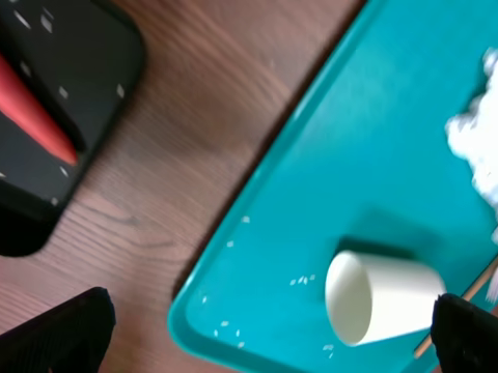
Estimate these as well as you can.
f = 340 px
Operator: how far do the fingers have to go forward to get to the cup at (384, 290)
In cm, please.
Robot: approximately 12.9 cm
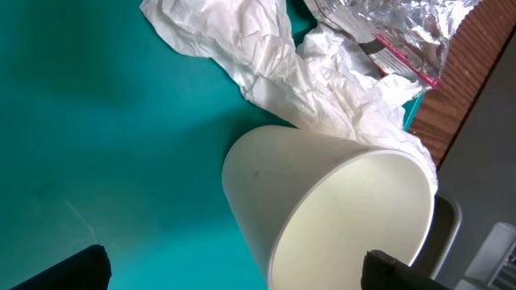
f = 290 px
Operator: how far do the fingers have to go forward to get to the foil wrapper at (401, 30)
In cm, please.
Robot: approximately 9.3 cm
